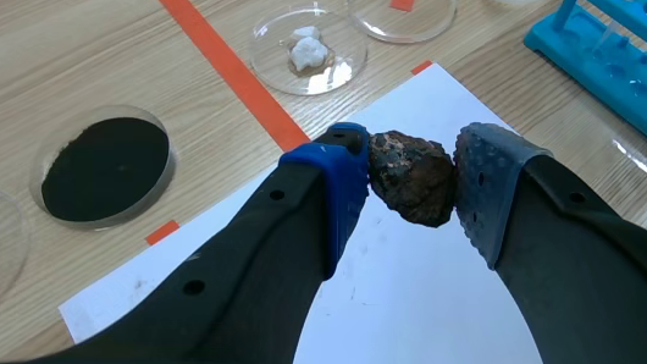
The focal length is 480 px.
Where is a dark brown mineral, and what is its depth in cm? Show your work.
Pixel: (407, 170)
Edges: (370, 178), (455, 178)
Apparent size = 455 - 370 = 85 px
True size ~ 2.6 cm
Depth = focal length * true size / apparent size = 480 * 2.6 / 85 = 14.7 cm
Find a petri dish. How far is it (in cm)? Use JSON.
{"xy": [105, 167], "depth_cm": 31.9}
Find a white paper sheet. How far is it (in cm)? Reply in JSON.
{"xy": [441, 340], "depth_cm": 26.8}
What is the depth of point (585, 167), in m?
0.330
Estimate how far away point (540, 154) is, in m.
0.114
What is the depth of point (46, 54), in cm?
37.6
